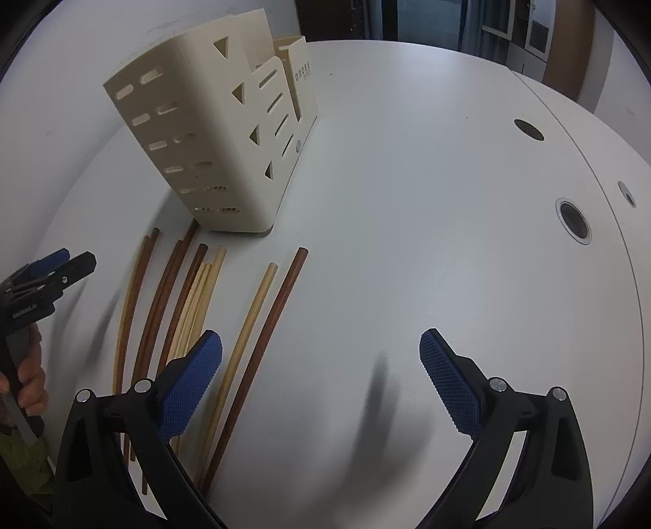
Operator: What's the depth of the holder near (212, 135) in this frame in mm?
Robot: 111 mm.
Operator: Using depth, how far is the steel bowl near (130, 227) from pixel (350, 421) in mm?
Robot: The camera can't see the steel bowl from here.
Operator: Where along the depth axis is pixel (403, 290), counting from the camera in mm?
Robot: 157 mm.
Operator: Estimate the distance between the camera and pixel (266, 196). I need it in mm.
Robot: 175 mm.
